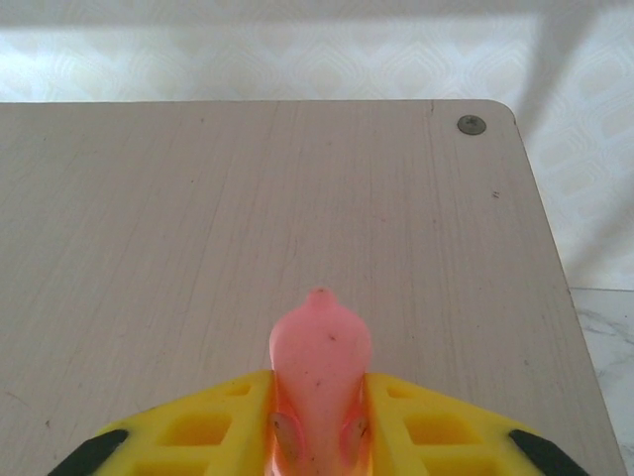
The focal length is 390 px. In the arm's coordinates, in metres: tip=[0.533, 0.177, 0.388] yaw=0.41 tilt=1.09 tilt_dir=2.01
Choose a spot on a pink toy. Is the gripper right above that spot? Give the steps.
Pink toy: pixel (320, 342)
Where the gripper would land: (319, 391)
Error right in the image ~ 0.001 m
Error up in the image ~ 0.008 m
Image right, in the arm's axes = (cos(yaw), sin(yaw)) = (cos(0.41), sin(0.41)) = (0.917, 0.399)
Image up, in the arm's axes = (-sin(yaw), cos(yaw)) = (-0.399, 0.917)
Move = error right * image right + error up * image up = 0.001 * (0.917, 0.399) + 0.008 * (-0.399, 0.917) = (-0.002, 0.008) m
Goal = tip + move = (0.533, 0.177) + (-0.002, 0.008) = (0.531, 0.185) m
Distance to move = sqrt((-0.002)**2 + 0.008**2) = 0.008 m
Lined up (within 0.02 m)? 0.008 < 0.02, so yes
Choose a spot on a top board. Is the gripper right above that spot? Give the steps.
Top board: pixel (249, 219)
Where the gripper would land: (319, 391)
Error right in the image ~ -0.028 m
Error up in the image ~ 0.070 m
Image right, in the arm's axes = (cos(yaw), sin(yaw)) = (cos(0.41), sin(0.41)) = (0.917, 0.399)
Image up, in the arm's axes = (-sin(yaw), cos(yaw)) = (-0.399, 0.917)
Move = error right * image right + error up * image up = -0.028 * (0.917, 0.399) + 0.070 * (-0.399, 0.917) = (-0.054, 0.053) m
Goal = tip + move = (0.533, 0.177) + (-0.054, 0.053) = (0.479, 0.230) m
Distance to move = sqrt((-0.054)**2 + 0.053**2) = 0.076 m
Lined up (within 0.02 m)? 0.076 >= 0.02, so no
